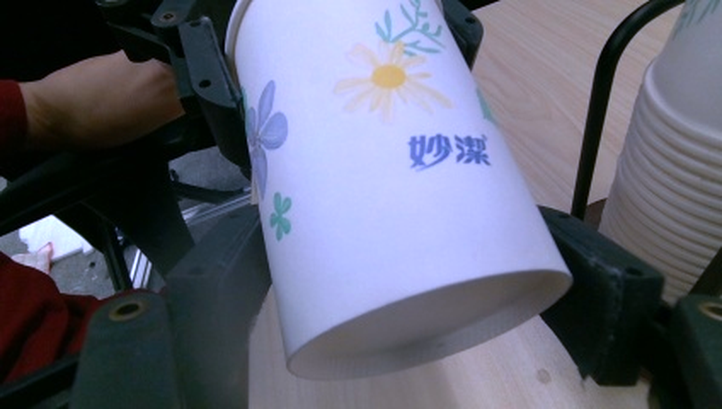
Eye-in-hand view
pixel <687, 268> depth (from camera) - 133 mm
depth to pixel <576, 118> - 281 mm
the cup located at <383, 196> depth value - 49 mm
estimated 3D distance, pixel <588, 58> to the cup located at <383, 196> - 368 mm
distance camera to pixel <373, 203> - 49 mm
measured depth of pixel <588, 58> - 328 mm
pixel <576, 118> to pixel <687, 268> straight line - 179 mm
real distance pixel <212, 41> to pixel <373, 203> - 61 mm
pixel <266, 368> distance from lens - 213 mm
